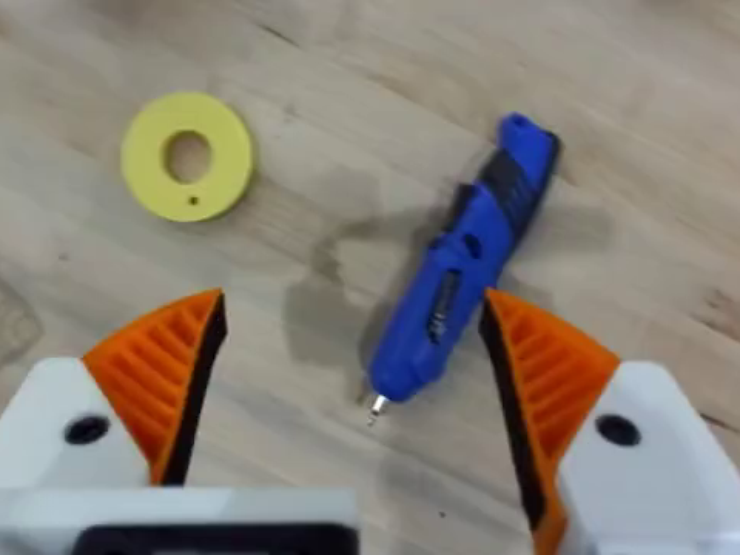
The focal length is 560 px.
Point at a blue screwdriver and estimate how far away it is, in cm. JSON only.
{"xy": [495, 202], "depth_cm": 35.9}
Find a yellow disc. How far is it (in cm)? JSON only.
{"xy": [181, 113], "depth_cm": 38.2}
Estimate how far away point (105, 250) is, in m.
0.41
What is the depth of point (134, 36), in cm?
39.6
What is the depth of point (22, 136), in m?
0.40
